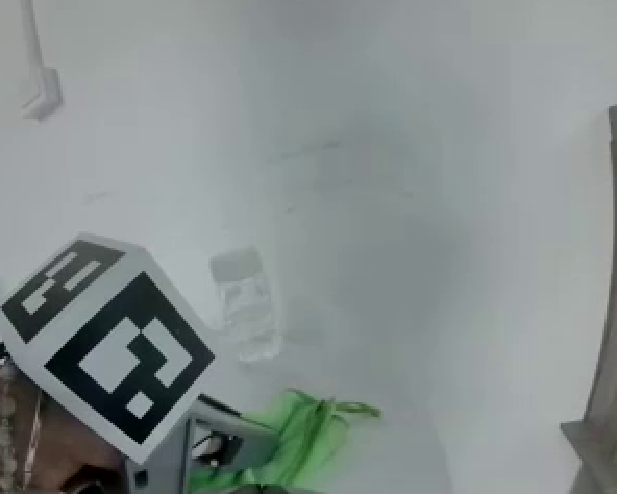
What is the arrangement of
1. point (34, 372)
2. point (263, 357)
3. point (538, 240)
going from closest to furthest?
1. point (34, 372)
2. point (263, 357)
3. point (538, 240)

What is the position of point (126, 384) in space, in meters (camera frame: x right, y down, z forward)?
(-0.069, 0.049, 0.098)

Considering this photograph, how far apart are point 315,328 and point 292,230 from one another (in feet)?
0.59

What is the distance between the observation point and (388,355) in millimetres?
549

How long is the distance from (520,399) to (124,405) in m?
0.70

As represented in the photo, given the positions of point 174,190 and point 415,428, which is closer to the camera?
point 415,428

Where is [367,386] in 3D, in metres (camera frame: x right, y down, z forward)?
(0.065, 0.141, 0.303)

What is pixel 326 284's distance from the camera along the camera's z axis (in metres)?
0.55

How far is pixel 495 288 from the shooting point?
512 mm

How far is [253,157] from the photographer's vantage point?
20.98 inches

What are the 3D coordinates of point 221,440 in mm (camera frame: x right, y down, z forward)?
(-48, 107, 149)

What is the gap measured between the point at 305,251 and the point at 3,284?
85.0 centimetres

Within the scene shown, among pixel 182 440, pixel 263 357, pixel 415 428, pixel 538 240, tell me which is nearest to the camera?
pixel 182 440

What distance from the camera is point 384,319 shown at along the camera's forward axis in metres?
0.54

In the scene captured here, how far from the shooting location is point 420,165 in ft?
1.66

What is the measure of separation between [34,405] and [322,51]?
569 mm

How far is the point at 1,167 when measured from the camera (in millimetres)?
594

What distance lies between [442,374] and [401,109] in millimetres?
456

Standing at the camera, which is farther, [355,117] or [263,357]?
[355,117]

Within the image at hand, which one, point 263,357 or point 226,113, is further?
point 226,113

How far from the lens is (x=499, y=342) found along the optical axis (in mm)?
521

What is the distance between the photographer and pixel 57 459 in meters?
0.09

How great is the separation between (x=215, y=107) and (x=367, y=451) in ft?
1.79
